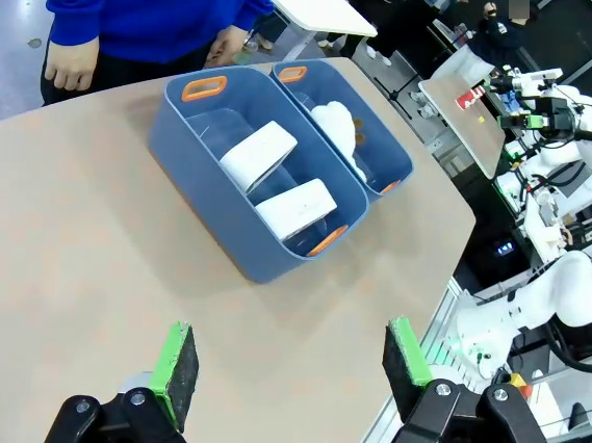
I'd like to know which is nearer the camera: pixel x=109, y=40 or the tan table at pixel x=85, y=251.
Answer: The tan table at pixel x=85, y=251
Could you figure out which of pixel x=540, y=361 and pixel x=282, y=144 is farther away?
Answer: Pixel x=540, y=361
camera to pixel x=568, y=193 distance pls
Roughly is fine.
Answer: 88 in
Depth-wise, which is further back, pixel x=325, y=121 or pixel x=414, y=115?
Answer: Pixel x=414, y=115
Camera-to-pixel x=237, y=156 range? Roughly is fine.
Answer: 17 in
Next, the distance between the tan table at pixel x=85, y=251 and pixel x=109, y=40. Roughly is fine.
Answer: 17 in
Please estimate how far pixel x=414, y=115 lies from pixel x=540, y=361. Roughly is fine.
Answer: 96 in
